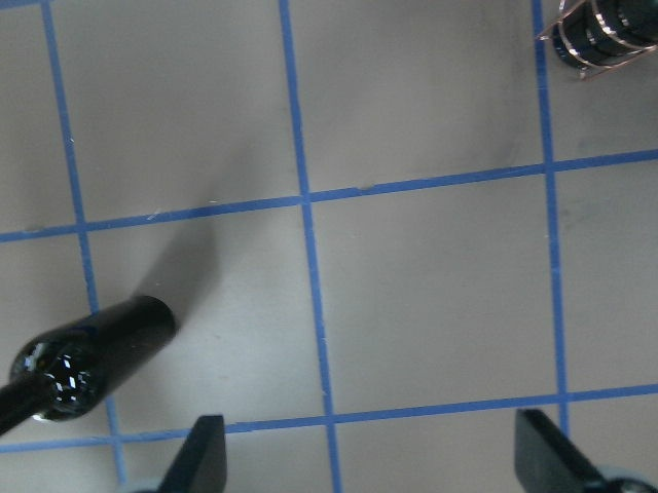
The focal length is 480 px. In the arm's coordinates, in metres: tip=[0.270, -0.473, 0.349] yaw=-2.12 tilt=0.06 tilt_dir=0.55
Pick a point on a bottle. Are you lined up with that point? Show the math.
Bottle: at (69, 367)
Going straight down, the gripper lands at: (360, 279)
Error right in the image ≈ -0.214 m
Error up in the image ≈ -0.039 m
Image right, in the arm's axes = (cos(yaw), sin(yaw)) = (cos(-2.12), sin(-2.12)) = (-0.522, -0.853)
Image up, in the arm's axes = (-sin(yaw), cos(yaw)) = (0.853, -0.522)
Move = error right · image right + error up · image up = -0.214 · (-0.522, -0.853) + (-0.039) · (0.853, -0.522) = (0.078, 0.203) m
New position = tip + move = (0.270, -0.473) + (0.078, 0.203) = (0.348, -0.270) m
Distance to move = √(0.078² + 0.203²) = 0.217 m
Lined up (within 0.02 m)? 0.217 ≥ 0.02, so no
